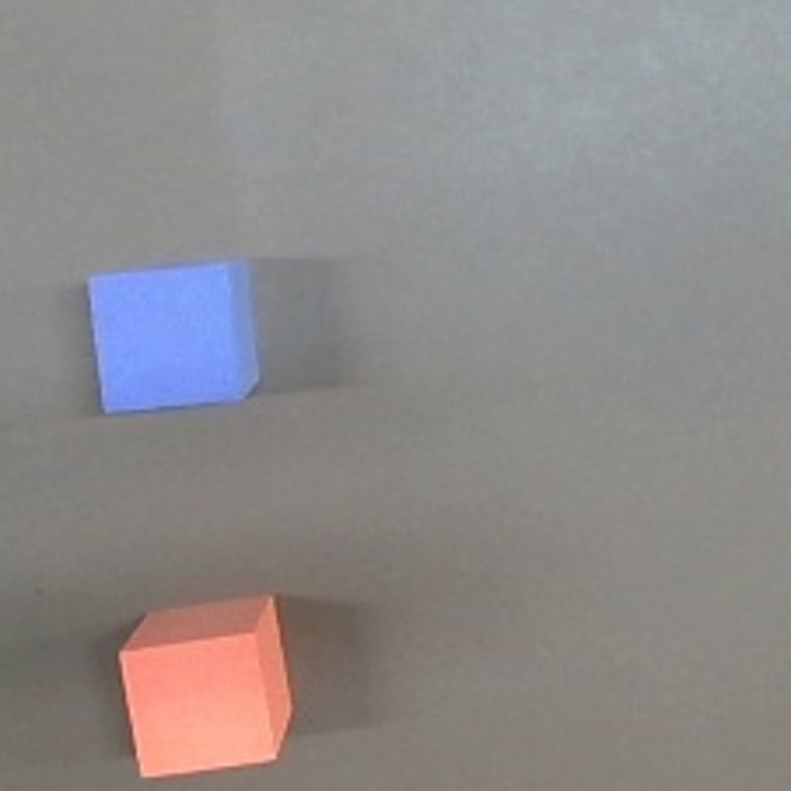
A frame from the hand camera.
To grasp the blue block at pixel (176, 330), what opening width is needed in cm? Leave out the unit.
6.8
For a 20 centimeters opening, is the orange block at pixel (208, 670) narrow enough?
Yes.
What's the distance from my viewpoint to the blue block at pixel (176, 330) in cm? Leave out the unit.
57.7
In this picture, how far from the camera is the orange block at pixel (208, 670) in cm? Leave out the unit.
60.1
